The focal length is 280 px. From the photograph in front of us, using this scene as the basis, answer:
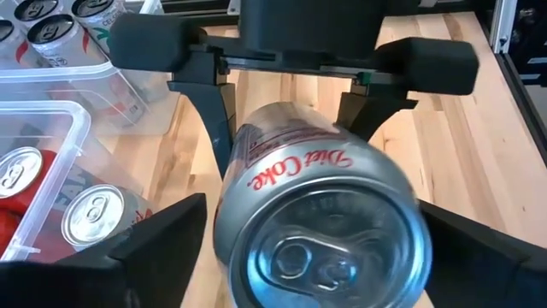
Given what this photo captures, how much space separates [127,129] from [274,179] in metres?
0.398

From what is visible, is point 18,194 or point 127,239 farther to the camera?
point 18,194

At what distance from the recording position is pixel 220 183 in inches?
14.43

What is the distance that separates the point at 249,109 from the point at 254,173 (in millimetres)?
355

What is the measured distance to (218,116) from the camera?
15.3 cm

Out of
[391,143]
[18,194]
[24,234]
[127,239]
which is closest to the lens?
[127,239]

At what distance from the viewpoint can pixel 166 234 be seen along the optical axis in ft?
0.244

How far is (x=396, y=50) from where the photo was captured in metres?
0.149

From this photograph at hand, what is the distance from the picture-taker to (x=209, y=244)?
12.87 inches

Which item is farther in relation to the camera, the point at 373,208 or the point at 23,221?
the point at 23,221

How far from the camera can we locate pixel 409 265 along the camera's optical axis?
3.13 inches

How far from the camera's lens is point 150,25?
0.417 feet

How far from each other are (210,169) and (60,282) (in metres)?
0.340

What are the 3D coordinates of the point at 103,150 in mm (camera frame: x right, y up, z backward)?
(-182, 7, -291)

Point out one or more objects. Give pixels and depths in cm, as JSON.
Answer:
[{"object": "silver Diet Coke can", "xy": [325, 231], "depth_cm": 7.9}]

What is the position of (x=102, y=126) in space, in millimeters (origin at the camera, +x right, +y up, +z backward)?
(-248, 44, -395)

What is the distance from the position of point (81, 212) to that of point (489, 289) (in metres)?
0.273

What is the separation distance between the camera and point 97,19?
324mm
